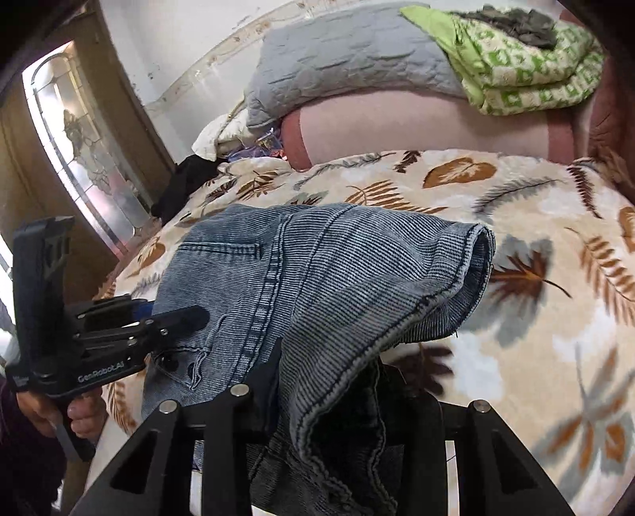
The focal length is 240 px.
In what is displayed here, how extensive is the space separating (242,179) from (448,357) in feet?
2.154

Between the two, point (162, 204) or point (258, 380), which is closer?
point (258, 380)

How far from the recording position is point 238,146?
674 mm

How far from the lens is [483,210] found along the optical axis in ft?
0.905

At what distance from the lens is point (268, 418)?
7.0cm

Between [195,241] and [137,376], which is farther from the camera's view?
[137,376]

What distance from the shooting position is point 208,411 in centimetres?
6.6

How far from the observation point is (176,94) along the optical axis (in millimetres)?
802

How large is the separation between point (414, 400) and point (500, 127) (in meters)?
0.570

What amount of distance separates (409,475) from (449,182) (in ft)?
1.374

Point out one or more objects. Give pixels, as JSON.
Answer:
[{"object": "jeans", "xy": [318, 270]}, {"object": "open leg cuff", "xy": [476, 254]}]

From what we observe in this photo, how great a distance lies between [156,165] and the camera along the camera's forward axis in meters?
0.992

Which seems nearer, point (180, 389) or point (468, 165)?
point (180, 389)

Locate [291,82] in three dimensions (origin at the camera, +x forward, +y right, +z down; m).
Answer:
(0.461, -0.077, -0.499)

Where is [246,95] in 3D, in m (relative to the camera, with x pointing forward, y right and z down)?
(0.540, -0.221, -0.546)

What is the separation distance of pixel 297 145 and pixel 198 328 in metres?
0.597

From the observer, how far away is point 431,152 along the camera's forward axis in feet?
1.443

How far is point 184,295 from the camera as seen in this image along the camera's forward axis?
0.168m
